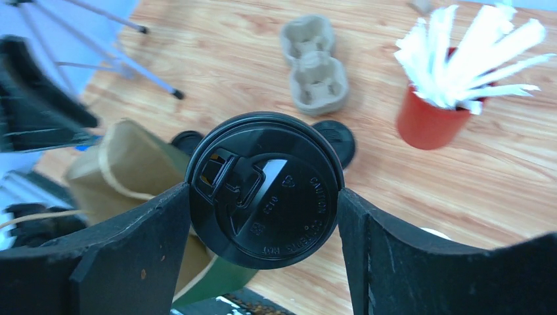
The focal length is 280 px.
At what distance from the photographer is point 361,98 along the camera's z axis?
0.58 meters

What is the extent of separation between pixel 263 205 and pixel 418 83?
33.7 cm

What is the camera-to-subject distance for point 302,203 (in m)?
0.14

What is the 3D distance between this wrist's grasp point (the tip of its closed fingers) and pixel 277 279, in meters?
0.41

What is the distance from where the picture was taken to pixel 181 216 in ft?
0.42

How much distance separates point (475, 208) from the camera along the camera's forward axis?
0.47 meters

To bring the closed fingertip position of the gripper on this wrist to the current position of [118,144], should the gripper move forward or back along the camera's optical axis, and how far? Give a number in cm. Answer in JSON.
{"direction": "forward", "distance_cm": 18.2}

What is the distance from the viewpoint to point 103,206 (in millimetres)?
329

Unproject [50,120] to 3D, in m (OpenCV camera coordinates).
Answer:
(-0.245, -0.039, 0.304)

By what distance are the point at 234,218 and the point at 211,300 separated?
0.46 m

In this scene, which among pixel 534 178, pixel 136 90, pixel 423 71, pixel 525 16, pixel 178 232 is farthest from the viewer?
pixel 136 90

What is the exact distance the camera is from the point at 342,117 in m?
0.57

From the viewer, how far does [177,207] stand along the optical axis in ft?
0.41

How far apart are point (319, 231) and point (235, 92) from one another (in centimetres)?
55.4

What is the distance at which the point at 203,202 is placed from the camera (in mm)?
140

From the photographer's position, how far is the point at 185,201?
0.437 feet

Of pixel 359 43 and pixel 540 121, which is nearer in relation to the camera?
pixel 540 121

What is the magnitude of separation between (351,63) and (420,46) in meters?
0.25

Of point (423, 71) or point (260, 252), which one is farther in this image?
point (423, 71)

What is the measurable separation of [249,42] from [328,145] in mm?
618

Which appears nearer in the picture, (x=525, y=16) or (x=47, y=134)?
(x=47, y=134)

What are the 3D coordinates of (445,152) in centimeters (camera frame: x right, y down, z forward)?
(30.7, -0.6, 50.6)

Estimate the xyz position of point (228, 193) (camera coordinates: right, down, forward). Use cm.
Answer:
(-2.3, 1.9, 14.1)

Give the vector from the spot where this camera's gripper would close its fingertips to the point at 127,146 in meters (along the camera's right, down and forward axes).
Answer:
(-0.171, -0.030, 0.185)

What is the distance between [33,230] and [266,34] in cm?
62.6

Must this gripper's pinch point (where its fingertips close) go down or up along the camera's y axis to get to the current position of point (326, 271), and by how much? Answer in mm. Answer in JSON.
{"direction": "down", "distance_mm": 184}

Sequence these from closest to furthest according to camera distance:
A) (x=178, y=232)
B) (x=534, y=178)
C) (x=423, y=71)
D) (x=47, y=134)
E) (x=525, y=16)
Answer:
(x=178, y=232), (x=47, y=134), (x=423, y=71), (x=534, y=178), (x=525, y=16)
